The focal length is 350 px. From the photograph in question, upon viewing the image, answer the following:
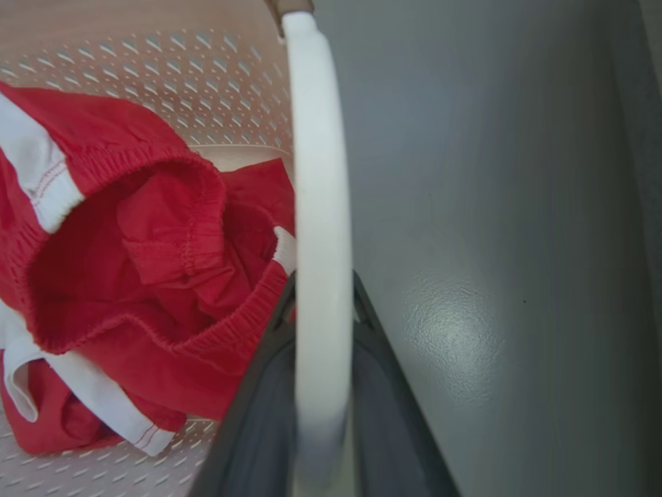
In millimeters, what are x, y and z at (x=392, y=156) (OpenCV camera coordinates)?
(42, -63, 243)

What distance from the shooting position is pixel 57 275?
0.141 m

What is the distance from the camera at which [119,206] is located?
0.139m

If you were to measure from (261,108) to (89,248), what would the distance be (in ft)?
0.360

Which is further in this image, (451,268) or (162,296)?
(451,268)

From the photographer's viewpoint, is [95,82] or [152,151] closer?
[152,151]

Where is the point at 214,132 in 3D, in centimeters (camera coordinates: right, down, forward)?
(-7.0, -7.0, 20.8)

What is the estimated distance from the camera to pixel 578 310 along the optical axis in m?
0.222

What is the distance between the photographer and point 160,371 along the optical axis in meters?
0.154

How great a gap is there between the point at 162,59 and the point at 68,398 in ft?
0.592

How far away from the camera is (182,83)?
0.180 m

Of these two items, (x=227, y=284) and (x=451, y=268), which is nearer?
(x=227, y=284)

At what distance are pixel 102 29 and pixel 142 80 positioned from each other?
0.029 m

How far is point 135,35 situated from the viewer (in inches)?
6.18

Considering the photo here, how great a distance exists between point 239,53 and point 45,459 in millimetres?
232

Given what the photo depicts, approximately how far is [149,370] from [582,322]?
9.72 inches

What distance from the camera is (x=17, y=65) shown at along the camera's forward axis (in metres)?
0.161

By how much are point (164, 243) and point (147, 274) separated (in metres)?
0.015

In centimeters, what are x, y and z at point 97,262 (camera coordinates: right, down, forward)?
(-10.3, 0.6, 14.8)

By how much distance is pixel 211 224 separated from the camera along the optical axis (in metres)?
0.143

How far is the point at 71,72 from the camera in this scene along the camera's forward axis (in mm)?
172
